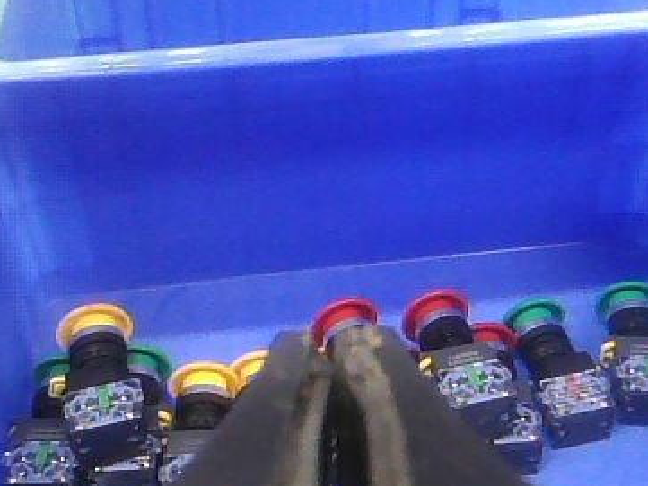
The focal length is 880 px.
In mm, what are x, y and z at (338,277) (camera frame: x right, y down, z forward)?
(9, 22, 573)

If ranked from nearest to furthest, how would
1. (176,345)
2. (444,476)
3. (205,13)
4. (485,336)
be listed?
(444,476), (485,336), (176,345), (205,13)

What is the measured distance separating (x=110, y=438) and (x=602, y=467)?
247mm

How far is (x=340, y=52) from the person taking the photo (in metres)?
0.48

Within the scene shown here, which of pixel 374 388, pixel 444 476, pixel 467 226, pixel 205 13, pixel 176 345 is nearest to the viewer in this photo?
pixel 444 476

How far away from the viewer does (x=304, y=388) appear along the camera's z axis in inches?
4.29

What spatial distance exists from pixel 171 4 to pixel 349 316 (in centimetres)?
43.1

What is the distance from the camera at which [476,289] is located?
562 mm

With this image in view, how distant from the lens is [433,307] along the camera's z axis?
1.570 ft

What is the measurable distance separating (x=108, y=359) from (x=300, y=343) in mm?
345

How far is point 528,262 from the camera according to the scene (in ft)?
1.90

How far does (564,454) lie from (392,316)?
13.0 centimetres

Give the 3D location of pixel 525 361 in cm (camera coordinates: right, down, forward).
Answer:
(11.2, 6.6, 49.6)

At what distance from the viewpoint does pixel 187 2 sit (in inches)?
30.97

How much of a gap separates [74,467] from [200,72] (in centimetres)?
21.2

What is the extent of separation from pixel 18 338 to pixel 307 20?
1.426ft

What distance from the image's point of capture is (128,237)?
0.54 meters

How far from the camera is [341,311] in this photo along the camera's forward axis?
0.47 meters

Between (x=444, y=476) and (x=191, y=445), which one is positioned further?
(x=191, y=445)

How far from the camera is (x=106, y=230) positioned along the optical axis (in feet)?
1.75

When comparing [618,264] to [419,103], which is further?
[618,264]

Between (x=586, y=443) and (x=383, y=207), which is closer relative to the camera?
(x=586, y=443)

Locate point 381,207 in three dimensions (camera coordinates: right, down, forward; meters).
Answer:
(0.036, -0.023, 0.551)
